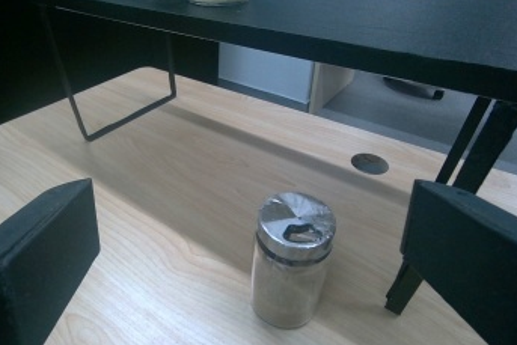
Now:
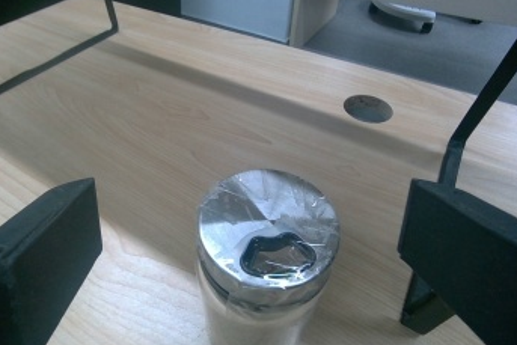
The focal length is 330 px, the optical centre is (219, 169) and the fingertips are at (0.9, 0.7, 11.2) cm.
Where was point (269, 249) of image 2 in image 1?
[298, 231]
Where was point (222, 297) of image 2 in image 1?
[270, 259]
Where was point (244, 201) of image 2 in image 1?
[283, 207]
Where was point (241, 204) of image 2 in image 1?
[282, 208]
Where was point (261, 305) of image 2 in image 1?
[293, 260]
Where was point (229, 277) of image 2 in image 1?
[277, 243]
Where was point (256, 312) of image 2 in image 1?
[290, 266]
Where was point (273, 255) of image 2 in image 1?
[300, 234]
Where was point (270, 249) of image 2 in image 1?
[298, 231]
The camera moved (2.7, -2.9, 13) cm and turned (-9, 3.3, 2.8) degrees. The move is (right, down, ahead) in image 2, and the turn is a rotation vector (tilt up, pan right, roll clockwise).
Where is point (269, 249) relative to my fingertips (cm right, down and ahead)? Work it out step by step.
Match in image 1: (298, 231)
Lens distortion: small
Corrected for the turn = (298, 231) rotated by (9, -3.3, -2.8) degrees = (279, 175)
Shift in y = 175 − 249 = -74 px
Pixels from centre = 175 − 169 = 6 px
Depth = (focal length × move down − pixels from centre × move ahead) / shift = (330 × (-2.9) − 6 × 13) / (-74) = (-957 − 78) / (-74) = -1035 / (-74) = 14.0 cm
Right of the camera = (x − centre x) × depth / focal length = (269 − 219) × 14.0 / 330 = 2.1 cm
Down from the camera = (y − centre y) × depth / focal length = (249 − 169) × 14.0 / 330 = 3.4 cm
Offset = (right, down, depth) − fingertips = (2.1, 3.4, 14.0) − (0.9, 0.7, 11.2) = (1.2, 2.7, 2.8) cm
Would closing now pinch that exact spot? no
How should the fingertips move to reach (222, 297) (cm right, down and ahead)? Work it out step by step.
Match in image 1: (270, 259)
Lens distortion: small
Corrected for the turn = (270, 259) rotated by (9, -3.3, -2.8) degrees = (252, 203)
Shift in y = 203 − 297 = -94 px
Pixels from centre = 203 − 169 = 34 px
Depth = (focal length × move down − pixels from centre × move ahead) / shift = (330 × (-2.9) − 34 × 13) / (-94) = (-957 − 442) / (-94) = -1399 / (-94) = 14.9 cm
Right of the camera = (x − centre x) × depth / focal length = (222 − 219) × 14.9 / 330 = 0.1 cm
Down from the camera = (y − centre y) × depth / focal length = (297 − 169) × 14.9 / 330 = 5.8 cm
Offset = (right, down, depth) − fingertips = (0.1, 5.8, 14.9) − (0.9, 0.7, 11.2) = (-0.8, 5.1, 3.7) cm
Would closing now pinch that exact spot? no
